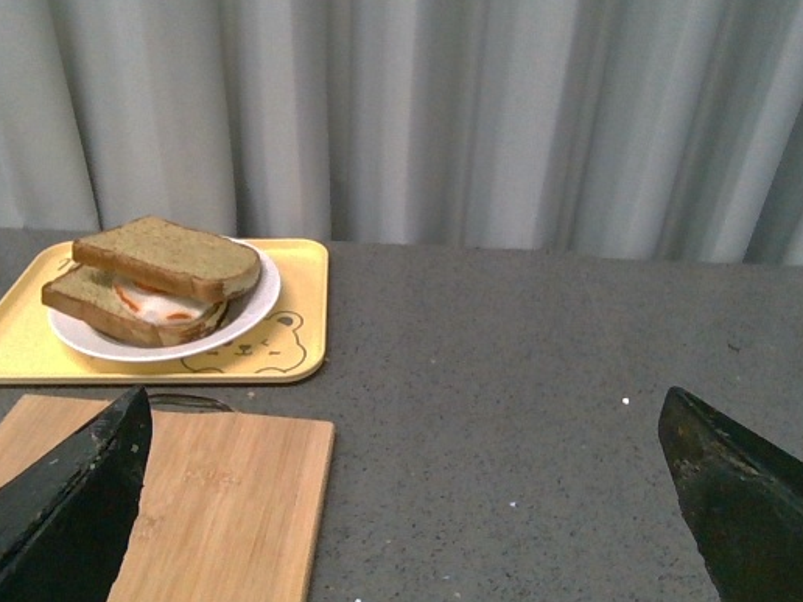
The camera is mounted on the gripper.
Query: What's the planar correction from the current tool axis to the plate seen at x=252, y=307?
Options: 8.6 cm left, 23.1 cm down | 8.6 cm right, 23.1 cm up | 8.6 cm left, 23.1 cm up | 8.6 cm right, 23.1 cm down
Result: 8.6 cm left, 23.1 cm down
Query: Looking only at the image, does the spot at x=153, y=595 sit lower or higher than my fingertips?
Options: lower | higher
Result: lower
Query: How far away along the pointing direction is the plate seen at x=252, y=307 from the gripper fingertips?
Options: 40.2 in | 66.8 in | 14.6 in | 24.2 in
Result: 14.6 in
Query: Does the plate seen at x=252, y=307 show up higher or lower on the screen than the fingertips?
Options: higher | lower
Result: higher
